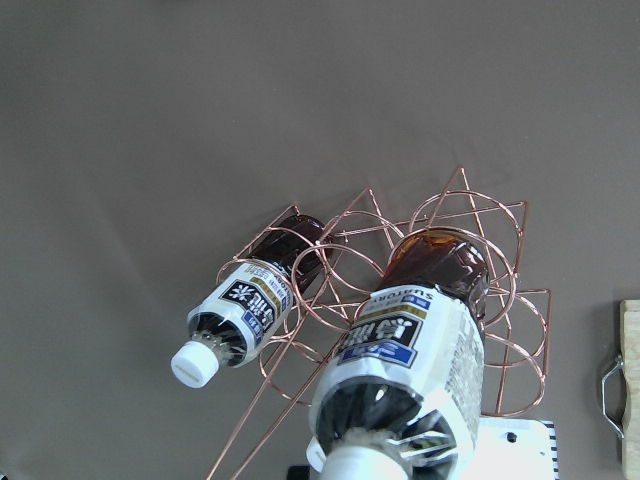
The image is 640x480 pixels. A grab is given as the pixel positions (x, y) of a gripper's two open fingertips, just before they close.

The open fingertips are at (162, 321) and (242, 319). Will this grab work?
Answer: No

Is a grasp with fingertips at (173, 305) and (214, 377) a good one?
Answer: Yes

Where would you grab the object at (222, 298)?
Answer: [[163, 335], [263, 363]]

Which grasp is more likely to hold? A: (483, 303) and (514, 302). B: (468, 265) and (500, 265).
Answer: A

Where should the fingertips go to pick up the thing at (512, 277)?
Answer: [[475, 251], [539, 282]]

